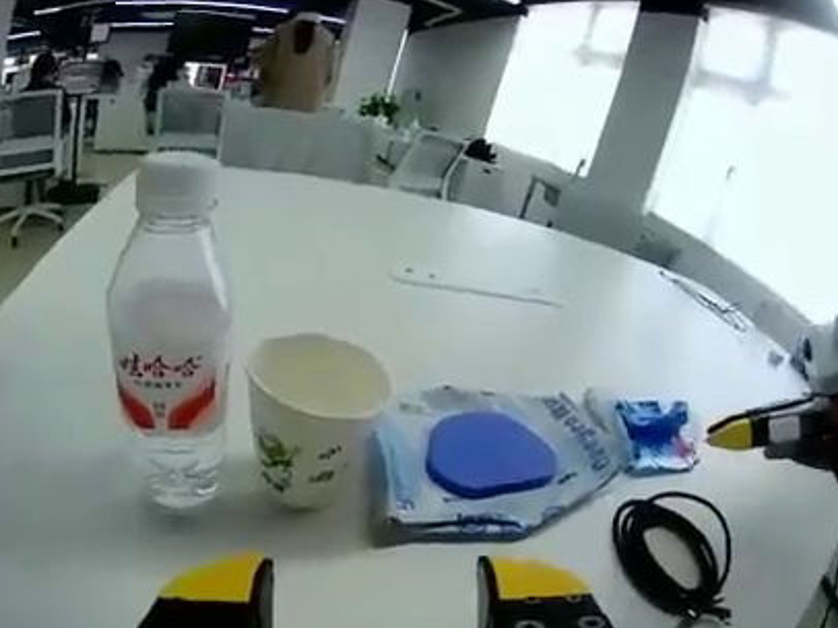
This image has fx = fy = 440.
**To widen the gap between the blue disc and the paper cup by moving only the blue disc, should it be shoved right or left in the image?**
Right.

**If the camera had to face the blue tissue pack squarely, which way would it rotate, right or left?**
Right.

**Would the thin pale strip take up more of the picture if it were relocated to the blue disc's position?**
Yes.

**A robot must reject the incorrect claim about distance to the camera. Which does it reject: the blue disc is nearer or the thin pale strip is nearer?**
The thin pale strip is nearer.

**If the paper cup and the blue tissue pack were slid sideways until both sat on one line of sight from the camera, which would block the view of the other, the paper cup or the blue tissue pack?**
The paper cup.

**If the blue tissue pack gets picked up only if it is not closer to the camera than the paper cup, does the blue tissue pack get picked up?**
Yes.

